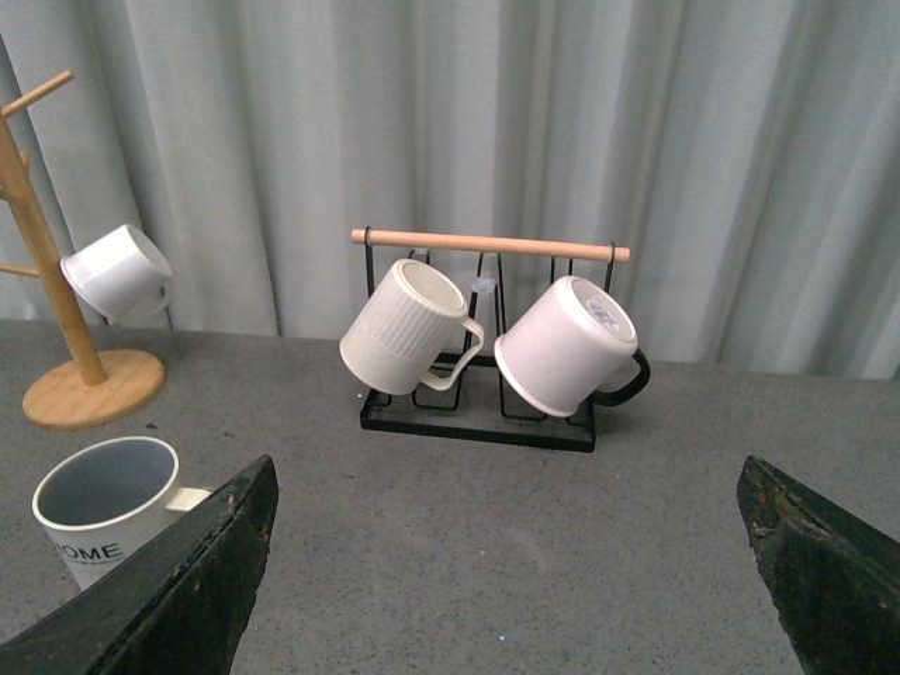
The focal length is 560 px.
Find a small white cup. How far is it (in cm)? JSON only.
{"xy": [120, 273], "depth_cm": 51.6}
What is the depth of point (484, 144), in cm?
56.6
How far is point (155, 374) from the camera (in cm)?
60.9
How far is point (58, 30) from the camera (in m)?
0.53
